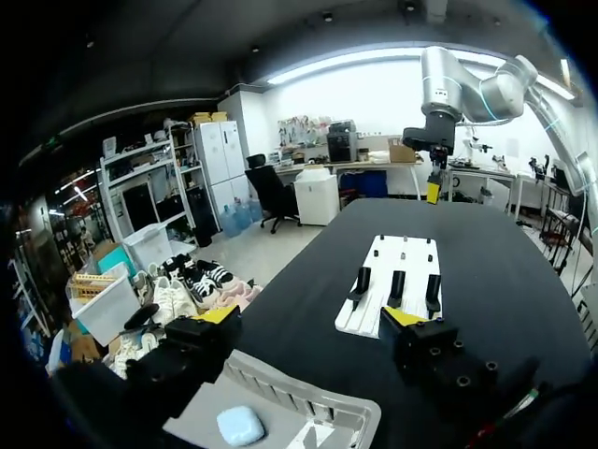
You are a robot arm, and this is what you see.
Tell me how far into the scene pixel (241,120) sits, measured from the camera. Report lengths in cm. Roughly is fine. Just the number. 311
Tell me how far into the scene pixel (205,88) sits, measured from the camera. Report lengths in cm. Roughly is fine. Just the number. 246
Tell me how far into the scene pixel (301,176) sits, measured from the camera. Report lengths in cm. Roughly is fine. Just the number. 243
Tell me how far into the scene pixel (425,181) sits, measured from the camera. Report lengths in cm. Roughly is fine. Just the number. 266
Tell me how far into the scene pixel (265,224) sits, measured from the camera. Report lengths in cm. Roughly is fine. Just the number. 309
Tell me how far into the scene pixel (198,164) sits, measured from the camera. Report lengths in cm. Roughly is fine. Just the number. 271
